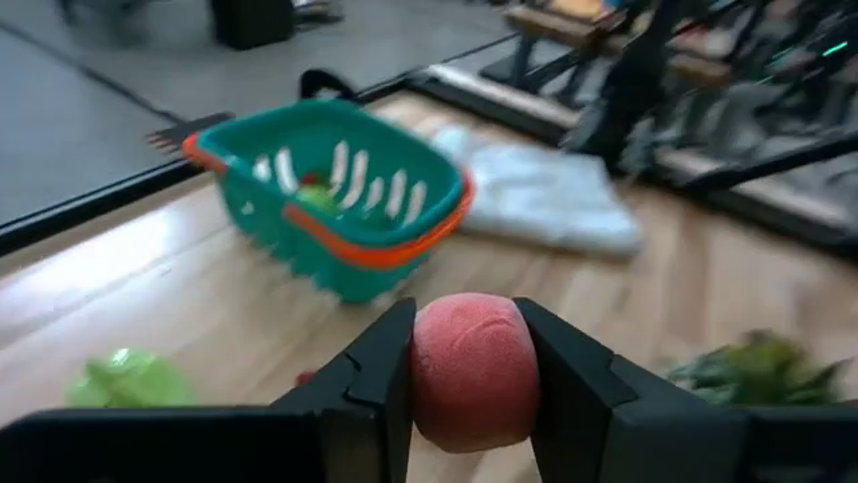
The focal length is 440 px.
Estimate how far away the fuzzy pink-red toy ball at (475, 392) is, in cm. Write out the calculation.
Physical span ~ 3.1 cm
Opposite edges: (470, 292), (479, 449)
Apparent span = sqrt((479 - 470)**2 + (449 - 292)**2) = 157 px
Depth = focal length * physical span / apparent span = 440 * 3.1 / 157 = 8.7 cm
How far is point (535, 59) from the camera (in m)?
1.618
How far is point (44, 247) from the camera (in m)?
0.370
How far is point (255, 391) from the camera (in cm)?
30.0
